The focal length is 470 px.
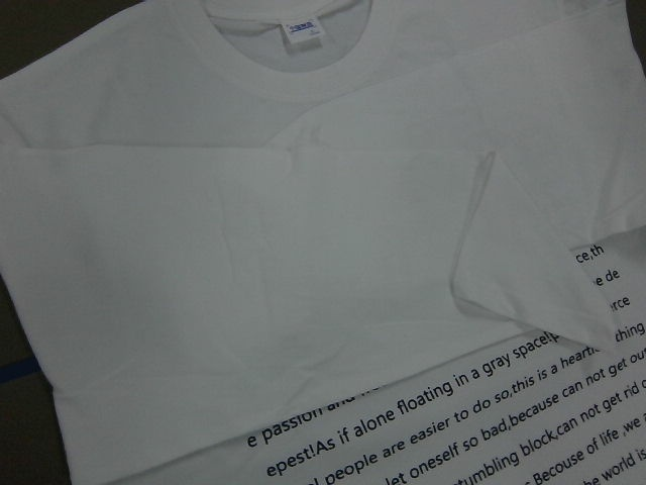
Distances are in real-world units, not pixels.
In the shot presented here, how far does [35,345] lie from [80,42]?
217mm

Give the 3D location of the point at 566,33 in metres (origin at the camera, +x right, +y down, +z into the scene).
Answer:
(0.225, -0.196, 0.433)

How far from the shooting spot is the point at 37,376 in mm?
294

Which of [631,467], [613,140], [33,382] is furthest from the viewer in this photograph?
[613,140]

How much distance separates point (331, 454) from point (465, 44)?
0.35 meters

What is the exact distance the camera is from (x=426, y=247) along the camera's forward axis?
359mm

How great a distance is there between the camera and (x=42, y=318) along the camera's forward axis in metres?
0.30

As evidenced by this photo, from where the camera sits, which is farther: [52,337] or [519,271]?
[519,271]

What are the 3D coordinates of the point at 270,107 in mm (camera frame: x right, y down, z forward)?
(-41, -106, 362)

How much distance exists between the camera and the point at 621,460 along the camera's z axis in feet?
1.17

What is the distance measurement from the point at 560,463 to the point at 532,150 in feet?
0.81

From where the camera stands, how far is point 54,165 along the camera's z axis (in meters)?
0.32

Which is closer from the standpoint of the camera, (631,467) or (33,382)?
(33,382)

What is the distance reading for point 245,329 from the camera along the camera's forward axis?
31.9cm

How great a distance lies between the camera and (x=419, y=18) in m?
0.41

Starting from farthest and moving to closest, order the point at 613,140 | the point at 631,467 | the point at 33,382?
the point at 613,140
the point at 631,467
the point at 33,382

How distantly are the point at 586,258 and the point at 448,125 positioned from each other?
15.8 centimetres

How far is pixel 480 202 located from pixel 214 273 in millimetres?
215

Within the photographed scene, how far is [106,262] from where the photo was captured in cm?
31.6

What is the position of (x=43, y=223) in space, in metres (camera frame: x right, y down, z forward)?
(-0.187, -0.014, 0.314)

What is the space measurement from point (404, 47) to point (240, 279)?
23.8 centimetres

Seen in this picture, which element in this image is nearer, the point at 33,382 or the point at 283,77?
the point at 33,382

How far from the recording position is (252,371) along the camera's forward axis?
314mm
